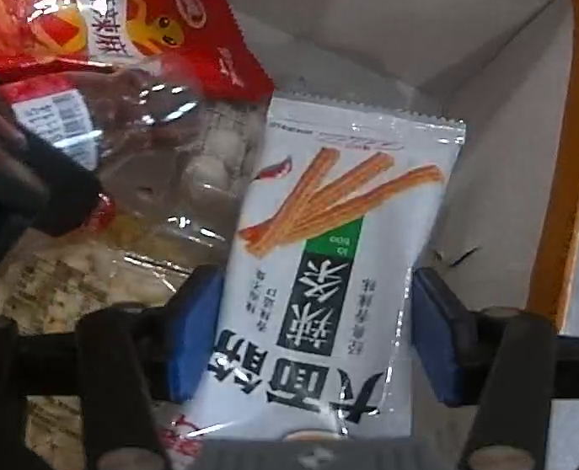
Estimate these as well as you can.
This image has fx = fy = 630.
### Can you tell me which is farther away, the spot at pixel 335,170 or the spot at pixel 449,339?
spot at pixel 335,170

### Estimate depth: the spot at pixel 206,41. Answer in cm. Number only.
21.0

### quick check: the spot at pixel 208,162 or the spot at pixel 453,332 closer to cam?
spot at pixel 453,332

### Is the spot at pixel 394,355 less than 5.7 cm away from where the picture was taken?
no

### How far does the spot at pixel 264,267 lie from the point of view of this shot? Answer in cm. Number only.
14.5

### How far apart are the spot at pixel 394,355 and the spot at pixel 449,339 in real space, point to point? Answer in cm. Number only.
3.2

